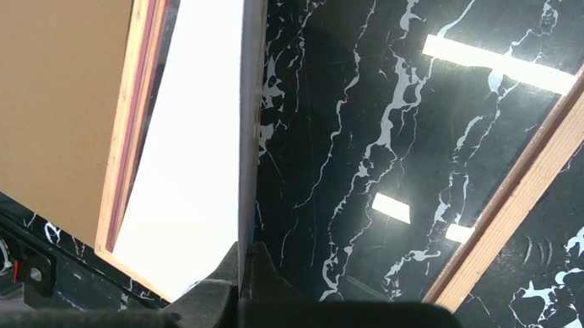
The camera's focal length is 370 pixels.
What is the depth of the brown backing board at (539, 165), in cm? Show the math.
Physical size ≈ 2.5 cm
Edges: (522, 153), (555, 176)
Size in pixels = √((555 - 522)² + (176 - 153)²) = 40 px
Depth = focal length · physical size / size in pixels = 370 · 2.5 / 40 = 23.1 cm
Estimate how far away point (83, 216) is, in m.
0.424
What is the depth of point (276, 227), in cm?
33.2
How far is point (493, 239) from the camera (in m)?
0.259
